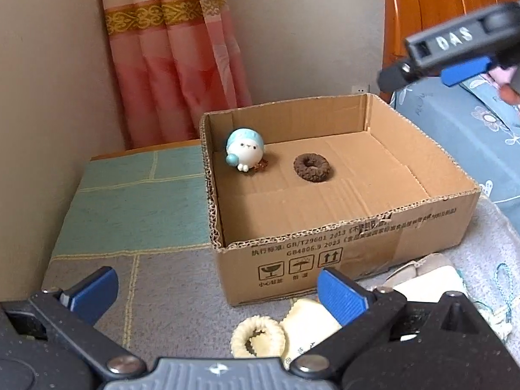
Q1. Would the cream pouch @ 310,325 lead if the brown scrunchie @ 312,167 and the cream pouch @ 310,325 got reeled in toward the camera together?
A1. yes

Q2. If the camera may only move in a straight line, which of the cream scrunchie @ 258,342 or the little blue-and-white plush @ 244,150 is the shorter trip to bump?
A2. the cream scrunchie

Q3. If this photo were turned upside down, which would then appear lower in it: the cream scrunchie @ 258,342 or the little blue-and-white plush @ 244,150?
A3. the little blue-and-white plush

